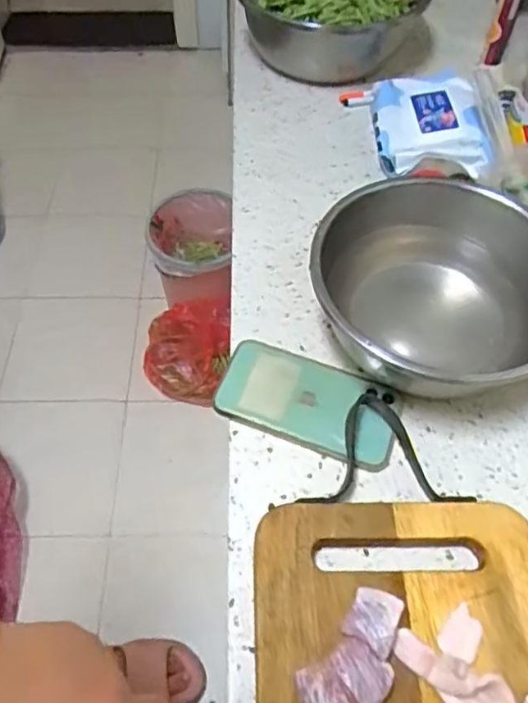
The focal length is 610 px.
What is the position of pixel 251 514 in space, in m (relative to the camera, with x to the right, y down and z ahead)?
(-0.010, 0.124, 0.482)

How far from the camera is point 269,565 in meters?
0.441

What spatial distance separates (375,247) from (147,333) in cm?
96.1

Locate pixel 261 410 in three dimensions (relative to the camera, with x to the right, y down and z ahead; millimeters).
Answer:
(-3, 49, 520)

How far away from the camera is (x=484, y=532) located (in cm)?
46.0

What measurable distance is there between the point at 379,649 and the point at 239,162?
51.3 centimetres

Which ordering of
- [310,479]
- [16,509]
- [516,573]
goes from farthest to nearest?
[16,509] → [310,479] → [516,573]

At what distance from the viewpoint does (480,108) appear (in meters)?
0.661

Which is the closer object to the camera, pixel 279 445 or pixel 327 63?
pixel 279 445

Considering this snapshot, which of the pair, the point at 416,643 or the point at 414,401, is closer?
the point at 416,643

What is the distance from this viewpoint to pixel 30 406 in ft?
4.554

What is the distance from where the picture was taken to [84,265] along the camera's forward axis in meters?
1.734

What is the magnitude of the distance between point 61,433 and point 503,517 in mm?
1135

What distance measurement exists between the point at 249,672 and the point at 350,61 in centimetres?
67.9

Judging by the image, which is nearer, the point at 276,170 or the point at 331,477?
the point at 331,477

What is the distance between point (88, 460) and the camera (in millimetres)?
1412

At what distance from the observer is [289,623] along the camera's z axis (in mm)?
418

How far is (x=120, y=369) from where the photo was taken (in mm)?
1422

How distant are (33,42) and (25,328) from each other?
123.9cm

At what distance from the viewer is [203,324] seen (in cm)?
137.1

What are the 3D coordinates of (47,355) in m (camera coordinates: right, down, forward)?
(-0.512, 0.007, 1.432)

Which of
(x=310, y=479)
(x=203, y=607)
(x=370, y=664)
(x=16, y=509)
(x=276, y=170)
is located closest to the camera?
(x=370, y=664)

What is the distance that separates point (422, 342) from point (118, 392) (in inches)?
38.08
